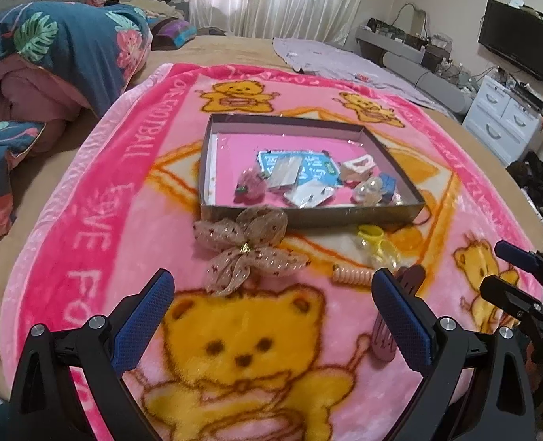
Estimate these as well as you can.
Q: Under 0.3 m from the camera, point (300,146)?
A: no
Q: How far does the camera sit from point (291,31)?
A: It's roughly 2.129 m from the lens.
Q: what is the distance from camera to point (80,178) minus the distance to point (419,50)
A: Estimated -1.380 m.
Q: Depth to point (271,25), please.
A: About 2.023 m.
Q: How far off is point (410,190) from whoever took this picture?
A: 0.333 m, roughly.
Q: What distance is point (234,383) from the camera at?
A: Around 0.163 m.
